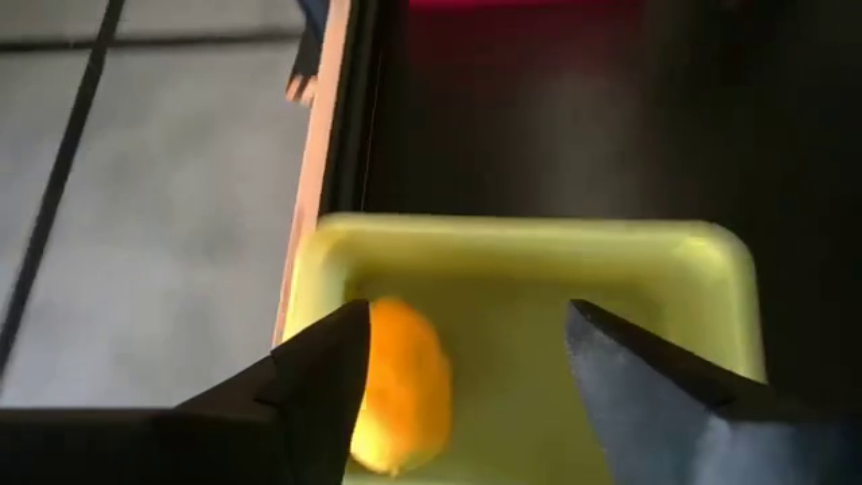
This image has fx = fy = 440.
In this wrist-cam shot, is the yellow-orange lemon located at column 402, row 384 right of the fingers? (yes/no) no
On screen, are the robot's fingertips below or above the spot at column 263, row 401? above
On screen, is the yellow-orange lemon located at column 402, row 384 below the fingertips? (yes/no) yes
